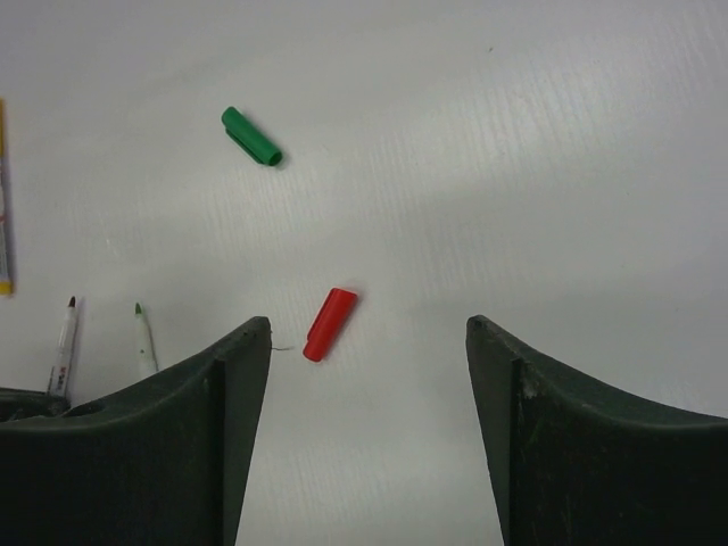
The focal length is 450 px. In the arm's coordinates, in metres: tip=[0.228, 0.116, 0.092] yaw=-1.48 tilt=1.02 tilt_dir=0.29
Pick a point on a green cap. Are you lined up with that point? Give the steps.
Green cap: at (239, 125)
Going straight down, the gripper lands at: (419, 324)
Error right in the picture ≈ -0.095 m
Error up in the picture ≈ 0.110 m
Picture right, in the arm's axes = (cos(yaw), sin(yaw)) = (cos(-1.48), sin(-1.48)) = (0.091, -0.996)
Picture up, in the arm's axes = (-sin(yaw), cos(yaw)) = (0.996, 0.091)
Move = error right × picture right + error up × picture up = -0.095 × (0.091, -0.996) + 0.110 × (0.996, 0.091) = (0.101, 0.105) m
Goal = tip + move = (0.228, 0.116) + (0.101, 0.105) = (0.329, 0.221) m
Distance to move = √(0.101² + 0.105²) = 0.146 m
Lined up (within 0.02 m)? 0.146 ≥ 0.02, so no
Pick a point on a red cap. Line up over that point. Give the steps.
Red cap: at (339, 302)
Going straight down, the gripper lands at: (419, 324)
Error right in the picture ≈ -0.038 m
Error up in the picture ≈ 0.012 m
Picture right, in the arm's axes = (cos(yaw), sin(yaw)) = (cos(-1.48), sin(-1.48)) = (0.091, -0.996)
Picture up, in the arm's axes = (-sin(yaw), cos(yaw)) = (0.996, 0.091)
Move = error right × picture right + error up × picture up = -0.038 × (0.091, -0.996) + 0.012 × (0.996, 0.091) = (0.008, 0.039) m
Goal = tip + move = (0.228, 0.116) + (0.008, 0.039) = (0.236, 0.155) m
Distance to move = √(0.008² + 0.039²) = 0.040 m
Lined up to begin with (within 0.02 m)? 0.040 ≥ 0.02, so no
